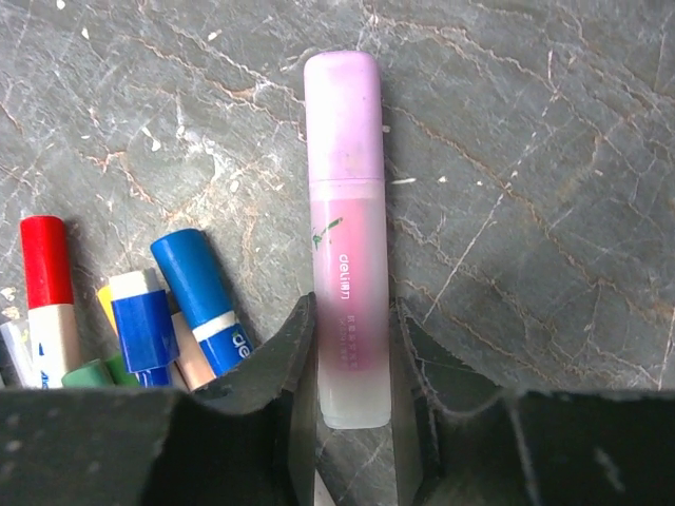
The surface at column 598, row 70 is how far from the camera?
Answer:
15.1 centimeters
Any idea how far the surface at column 658, row 94 is from the surface at column 495, row 339?
Answer:
10.1 centimeters
distance camera the surface at column 422, row 102
Answer:
15.6 centimeters
Find the distance between the surface at column 256, row 225 and the camera.
Answer:
16.0 centimeters
